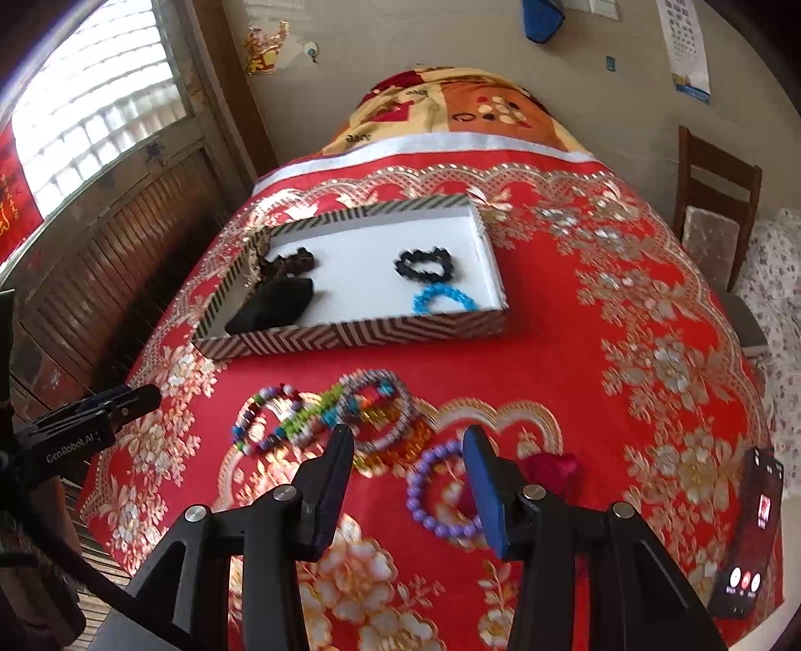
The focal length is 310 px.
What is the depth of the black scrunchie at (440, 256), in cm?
34.3
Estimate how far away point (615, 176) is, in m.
0.38
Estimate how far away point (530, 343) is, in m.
0.26
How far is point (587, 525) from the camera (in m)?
0.06
